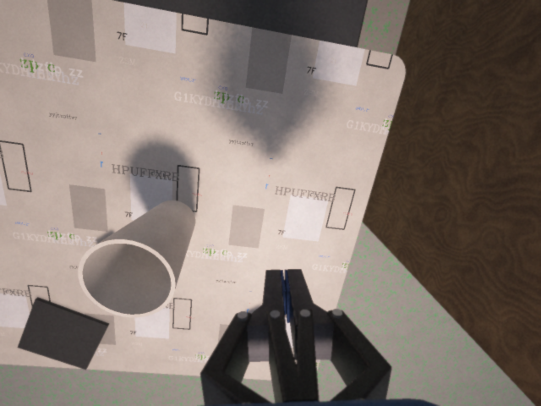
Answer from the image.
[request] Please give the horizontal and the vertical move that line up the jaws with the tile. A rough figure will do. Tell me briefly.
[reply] Move the gripper 27 centimeters to the left and 16 centimeters down.
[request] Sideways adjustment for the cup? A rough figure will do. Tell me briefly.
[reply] Roughly 13 centimeters to the left.
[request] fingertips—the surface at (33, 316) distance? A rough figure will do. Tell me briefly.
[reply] Around 35 centimeters, I'd say.
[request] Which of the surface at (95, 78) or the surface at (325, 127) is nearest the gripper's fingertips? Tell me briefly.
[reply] That's the surface at (325, 127).
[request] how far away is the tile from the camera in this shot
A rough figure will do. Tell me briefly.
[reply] 33 centimeters from the camera.
